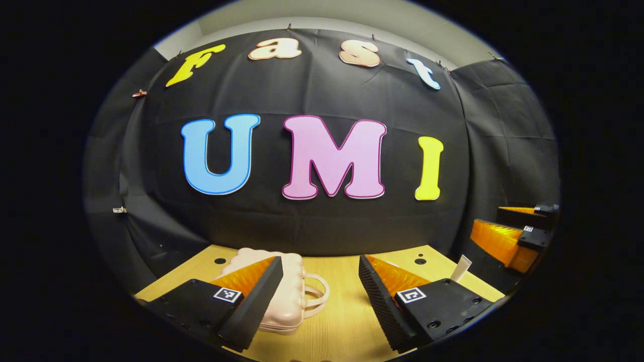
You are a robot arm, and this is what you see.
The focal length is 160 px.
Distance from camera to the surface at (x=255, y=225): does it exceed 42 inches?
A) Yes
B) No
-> B
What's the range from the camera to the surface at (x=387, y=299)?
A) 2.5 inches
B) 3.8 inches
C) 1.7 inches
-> A
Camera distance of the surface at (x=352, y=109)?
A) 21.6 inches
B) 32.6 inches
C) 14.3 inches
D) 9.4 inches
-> A
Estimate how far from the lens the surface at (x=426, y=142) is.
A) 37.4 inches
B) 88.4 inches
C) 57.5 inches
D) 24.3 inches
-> D
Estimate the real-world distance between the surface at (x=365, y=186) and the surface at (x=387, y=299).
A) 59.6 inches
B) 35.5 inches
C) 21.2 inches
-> C
